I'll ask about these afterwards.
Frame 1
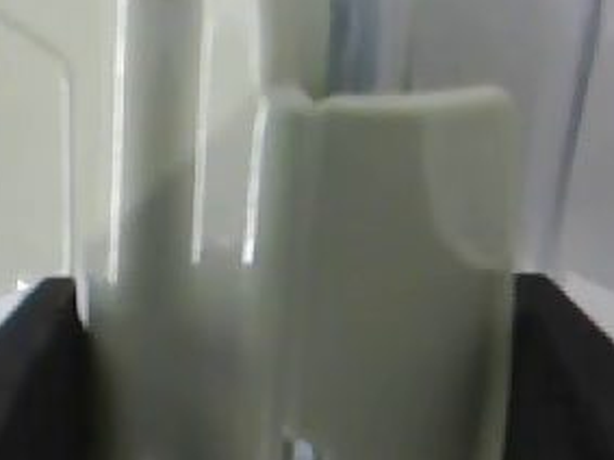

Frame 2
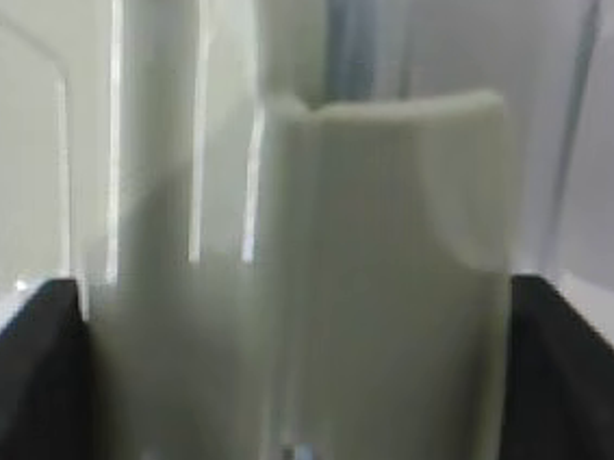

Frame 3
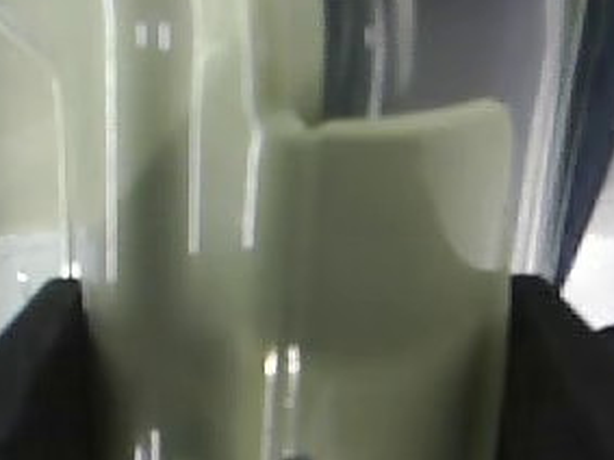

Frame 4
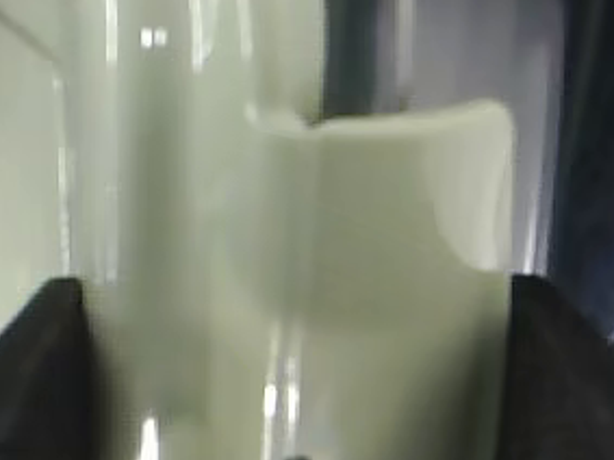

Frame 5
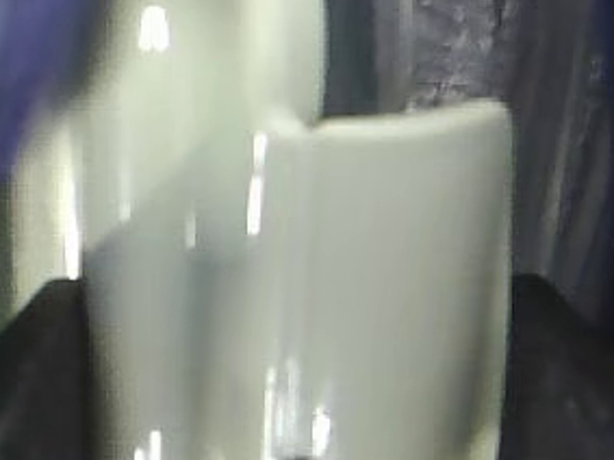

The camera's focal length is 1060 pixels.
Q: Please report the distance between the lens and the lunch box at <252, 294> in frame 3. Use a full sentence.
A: From where the picture was taken, the lunch box at <252, 294> in frame 3 is about 9.4 centimetres away.
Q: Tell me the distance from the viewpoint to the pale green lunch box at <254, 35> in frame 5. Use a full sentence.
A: The depth of the pale green lunch box at <254, 35> in frame 5 is 8.8 centimetres.
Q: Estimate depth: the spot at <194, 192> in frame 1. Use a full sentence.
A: The camera depth at the spot at <194, 192> in frame 1 is 9.7 centimetres.
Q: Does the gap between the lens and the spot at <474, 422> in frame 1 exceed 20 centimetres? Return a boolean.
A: false
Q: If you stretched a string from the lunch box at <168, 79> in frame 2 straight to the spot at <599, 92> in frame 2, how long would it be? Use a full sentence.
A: The distance of the lunch box at <168, 79> in frame 2 from the spot at <599, 92> in frame 2 is about 6.1 centimetres.
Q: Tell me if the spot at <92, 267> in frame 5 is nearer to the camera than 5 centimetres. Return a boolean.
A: false
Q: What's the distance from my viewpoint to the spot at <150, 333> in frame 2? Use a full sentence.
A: The photo places the spot at <150, 333> in frame 2 at a depth of 10.5 centimetres.
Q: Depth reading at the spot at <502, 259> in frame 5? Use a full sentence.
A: The camera sees the spot at <502, 259> in frame 5 at a depth of 10.4 centimetres.
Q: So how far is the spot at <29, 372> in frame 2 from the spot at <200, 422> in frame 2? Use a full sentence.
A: A string stretched from the spot at <29, 372> in frame 2 to the spot at <200, 422> in frame 2 would measure 1.8 centimetres.
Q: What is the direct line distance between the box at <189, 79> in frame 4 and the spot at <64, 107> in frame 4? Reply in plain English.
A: Straight-line distance, the box at <189, 79> in frame 4 to the spot at <64, 107> in frame 4: 2.5 centimetres.
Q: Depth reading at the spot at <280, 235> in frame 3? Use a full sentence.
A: The camera depth at the spot at <280, 235> in frame 3 is 9.1 centimetres.
